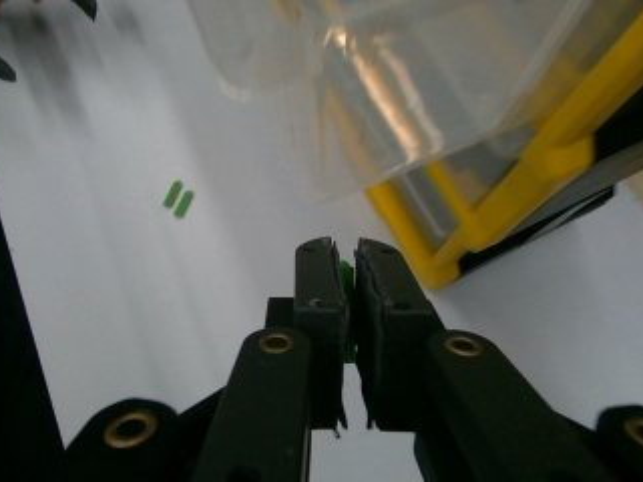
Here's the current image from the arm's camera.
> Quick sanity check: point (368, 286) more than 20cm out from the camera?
No
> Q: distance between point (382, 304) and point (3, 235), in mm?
It's about 519mm.
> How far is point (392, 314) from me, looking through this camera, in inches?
2.9in from the camera.
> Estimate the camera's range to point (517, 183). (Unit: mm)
It's 187mm away.
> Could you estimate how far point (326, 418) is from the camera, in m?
Its depth is about 0.077m.
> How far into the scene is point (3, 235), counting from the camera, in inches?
Point (3, 235) sits about 17.9in away.
